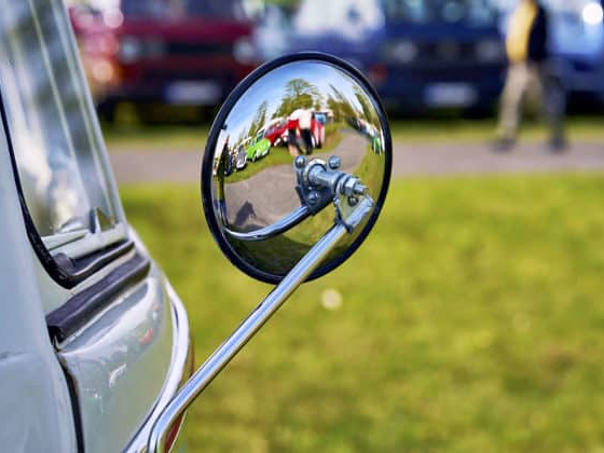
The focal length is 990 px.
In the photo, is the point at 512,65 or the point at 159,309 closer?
the point at 159,309

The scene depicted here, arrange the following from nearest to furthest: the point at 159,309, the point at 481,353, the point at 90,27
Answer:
1. the point at 159,309
2. the point at 481,353
3. the point at 90,27

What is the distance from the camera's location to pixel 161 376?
150cm

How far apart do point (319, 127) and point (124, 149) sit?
9848 millimetres

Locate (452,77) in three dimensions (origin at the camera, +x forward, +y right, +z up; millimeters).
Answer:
(13568, 2067, 2052)

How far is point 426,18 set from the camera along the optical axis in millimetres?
13811

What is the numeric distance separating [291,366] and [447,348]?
0.81 metres

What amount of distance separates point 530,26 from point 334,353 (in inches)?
268

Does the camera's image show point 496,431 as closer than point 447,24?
Yes

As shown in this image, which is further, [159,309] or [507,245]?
[507,245]

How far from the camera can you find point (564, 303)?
5.53m

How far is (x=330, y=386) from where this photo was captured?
185 inches

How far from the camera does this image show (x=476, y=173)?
8.66 m

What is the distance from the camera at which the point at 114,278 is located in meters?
1.61

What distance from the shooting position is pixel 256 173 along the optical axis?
4.30 ft

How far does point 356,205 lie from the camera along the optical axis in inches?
54.3

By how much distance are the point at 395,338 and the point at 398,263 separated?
1.02 metres

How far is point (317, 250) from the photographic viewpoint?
4.31ft

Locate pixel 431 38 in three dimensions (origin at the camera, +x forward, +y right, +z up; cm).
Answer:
(1351, 178, 258)

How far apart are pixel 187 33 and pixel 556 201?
7290mm

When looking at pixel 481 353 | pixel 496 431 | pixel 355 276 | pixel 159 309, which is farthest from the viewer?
pixel 355 276

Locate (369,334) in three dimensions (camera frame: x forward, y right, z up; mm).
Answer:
(5246, 358, -576)

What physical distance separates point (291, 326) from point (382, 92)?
27.3 ft
